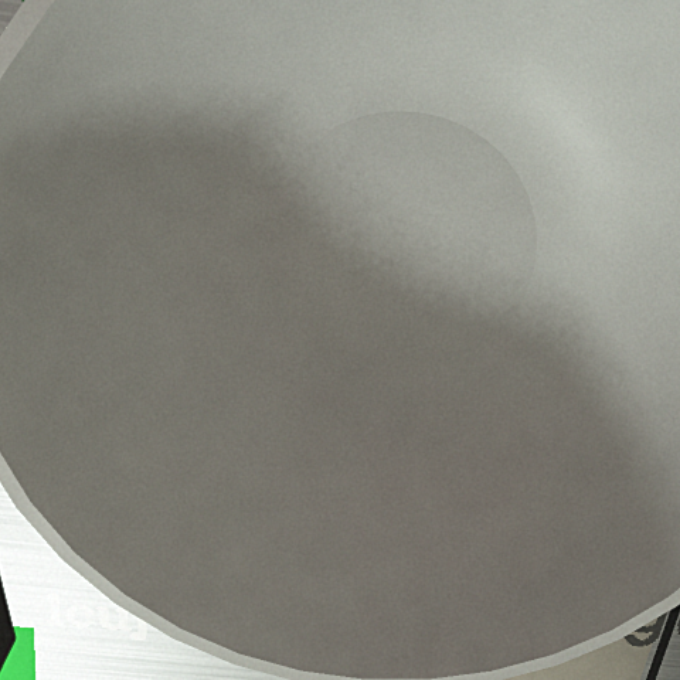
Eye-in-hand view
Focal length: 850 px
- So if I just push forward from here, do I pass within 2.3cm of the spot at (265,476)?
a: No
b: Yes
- a
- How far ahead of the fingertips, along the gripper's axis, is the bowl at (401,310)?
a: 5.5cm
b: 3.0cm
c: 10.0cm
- c
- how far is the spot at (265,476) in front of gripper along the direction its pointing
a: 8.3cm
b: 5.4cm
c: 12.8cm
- a
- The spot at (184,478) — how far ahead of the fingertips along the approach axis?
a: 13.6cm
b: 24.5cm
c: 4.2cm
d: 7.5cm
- d
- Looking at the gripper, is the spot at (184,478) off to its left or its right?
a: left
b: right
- a
